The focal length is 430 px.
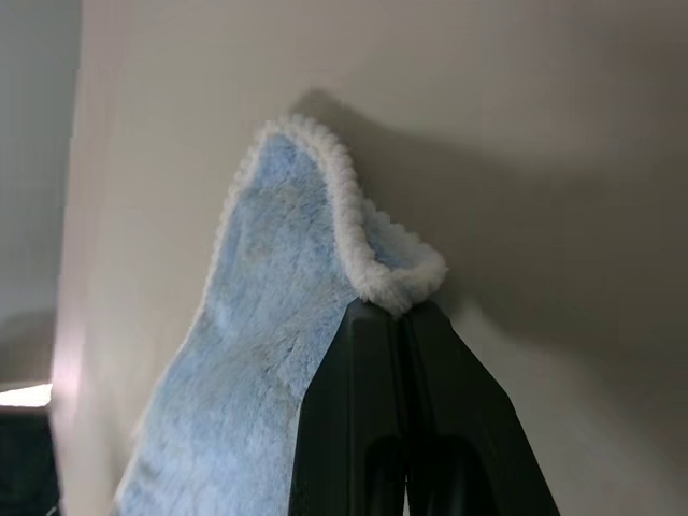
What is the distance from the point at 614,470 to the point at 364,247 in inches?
2.51

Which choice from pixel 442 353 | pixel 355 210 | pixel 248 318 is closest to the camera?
pixel 442 353

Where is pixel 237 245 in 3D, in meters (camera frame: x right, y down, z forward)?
(-0.034, -0.004, 0.142)

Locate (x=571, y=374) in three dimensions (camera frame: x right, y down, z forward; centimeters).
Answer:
(4.6, 2.3, 8.4)

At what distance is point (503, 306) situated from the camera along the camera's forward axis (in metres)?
0.09

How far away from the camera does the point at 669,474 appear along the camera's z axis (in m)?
0.07

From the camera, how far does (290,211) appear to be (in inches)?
4.70

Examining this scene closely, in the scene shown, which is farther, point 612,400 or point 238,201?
point 238,201

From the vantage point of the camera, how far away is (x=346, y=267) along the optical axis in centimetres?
9.0

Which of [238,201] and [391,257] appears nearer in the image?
[391,257]

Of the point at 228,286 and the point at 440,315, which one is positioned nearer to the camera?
the point at 440,315

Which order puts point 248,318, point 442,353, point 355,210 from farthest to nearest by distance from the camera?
point 248,318, point 355,210, point 442,353

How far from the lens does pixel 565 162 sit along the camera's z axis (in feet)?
0.26

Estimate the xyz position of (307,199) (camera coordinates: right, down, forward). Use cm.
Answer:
(-0.8, -1.6, 11.4)

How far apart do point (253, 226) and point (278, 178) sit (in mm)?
20

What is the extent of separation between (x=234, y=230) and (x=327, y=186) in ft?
0.16

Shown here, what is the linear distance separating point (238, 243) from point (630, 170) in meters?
0.11

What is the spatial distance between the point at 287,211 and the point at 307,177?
0.01 meters

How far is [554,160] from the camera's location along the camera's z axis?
8.2 cm

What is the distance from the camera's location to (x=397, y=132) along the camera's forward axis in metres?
0.11

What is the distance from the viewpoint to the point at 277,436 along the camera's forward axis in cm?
12.1

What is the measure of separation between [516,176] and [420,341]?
4.2 cm

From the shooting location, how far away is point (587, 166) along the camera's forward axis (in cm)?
7.8
